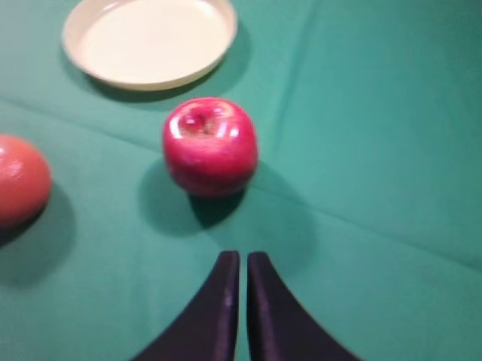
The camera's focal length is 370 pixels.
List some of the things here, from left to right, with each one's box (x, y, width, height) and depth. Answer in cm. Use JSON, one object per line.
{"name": "red apple", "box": [0, 135, 51, 94], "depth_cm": 28.4}
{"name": "white plate", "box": [63, 0, 174, 90], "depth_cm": 42.4}
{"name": "red apple", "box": [162, 97, 96, 100], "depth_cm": 26.4}

